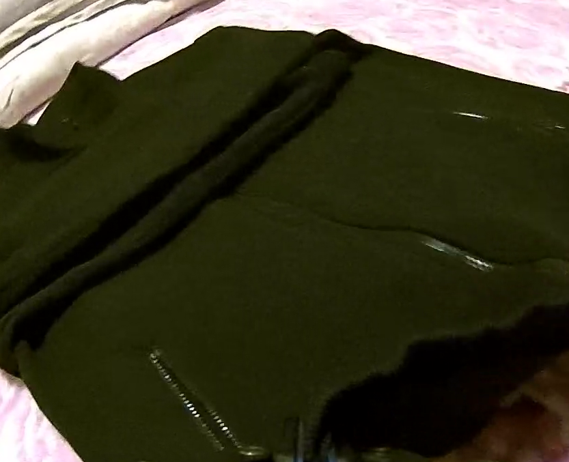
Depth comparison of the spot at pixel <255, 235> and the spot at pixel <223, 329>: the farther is the spot at pixel <255, 235>.
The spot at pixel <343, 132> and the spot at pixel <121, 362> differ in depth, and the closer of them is the spot at pixel <121, 362>.
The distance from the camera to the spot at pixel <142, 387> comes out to 30.1 cm.
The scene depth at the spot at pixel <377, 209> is 36.2 cm.
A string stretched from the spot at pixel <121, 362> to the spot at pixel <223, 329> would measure 7.3 cm.
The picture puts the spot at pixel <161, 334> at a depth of 32.5 cm.
